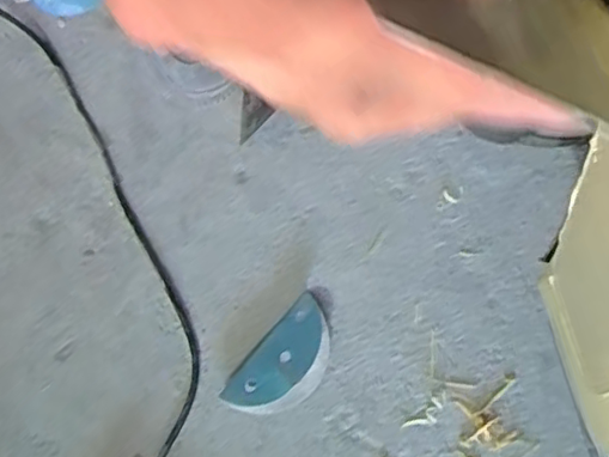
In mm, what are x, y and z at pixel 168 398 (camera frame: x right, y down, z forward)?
(-119, 148, 622)

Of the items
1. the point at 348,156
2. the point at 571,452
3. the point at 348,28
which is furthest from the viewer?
the point at 348,156

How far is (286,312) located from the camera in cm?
63.6

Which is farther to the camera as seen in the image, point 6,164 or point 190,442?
point 6,164

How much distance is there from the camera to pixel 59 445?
60.6 centimetres

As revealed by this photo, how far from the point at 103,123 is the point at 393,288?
316 mm

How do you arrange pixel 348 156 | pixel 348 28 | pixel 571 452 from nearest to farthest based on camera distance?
pixel 348 28
pixel 571 452
pixel 348 156

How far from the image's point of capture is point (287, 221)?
66.5 cm

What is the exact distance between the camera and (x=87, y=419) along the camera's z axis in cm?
61.3

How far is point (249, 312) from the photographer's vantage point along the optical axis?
64.2 cm

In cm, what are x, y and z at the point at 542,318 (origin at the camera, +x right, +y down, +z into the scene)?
(20.6, 7.8, 63.4)

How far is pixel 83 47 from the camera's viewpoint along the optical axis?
0.712 metres

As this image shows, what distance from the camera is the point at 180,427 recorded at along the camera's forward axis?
61.4cm

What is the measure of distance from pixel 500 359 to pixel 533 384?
0.108ft

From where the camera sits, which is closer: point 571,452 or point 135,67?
point 571,452

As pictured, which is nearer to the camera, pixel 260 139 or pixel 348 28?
pixel 348 28

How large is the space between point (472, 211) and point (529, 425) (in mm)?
189

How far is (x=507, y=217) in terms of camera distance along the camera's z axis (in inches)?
25.46

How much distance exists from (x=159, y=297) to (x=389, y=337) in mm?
208

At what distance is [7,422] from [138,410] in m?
0.110

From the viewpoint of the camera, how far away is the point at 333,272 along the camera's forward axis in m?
0.649

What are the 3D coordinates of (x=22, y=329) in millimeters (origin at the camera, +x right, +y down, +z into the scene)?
(-253, 91, 636)

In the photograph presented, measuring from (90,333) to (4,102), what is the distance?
0.809ft
